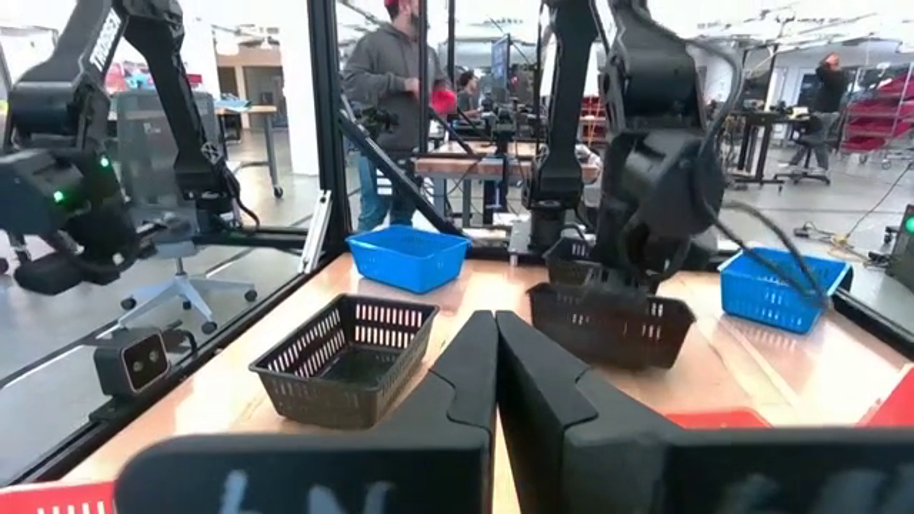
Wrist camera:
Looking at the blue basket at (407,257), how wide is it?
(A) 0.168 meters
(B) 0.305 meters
(A)
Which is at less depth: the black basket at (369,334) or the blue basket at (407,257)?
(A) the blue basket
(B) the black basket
(B)
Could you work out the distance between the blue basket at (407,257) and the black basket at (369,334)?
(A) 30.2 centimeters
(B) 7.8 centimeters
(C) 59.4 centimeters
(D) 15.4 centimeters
(D)
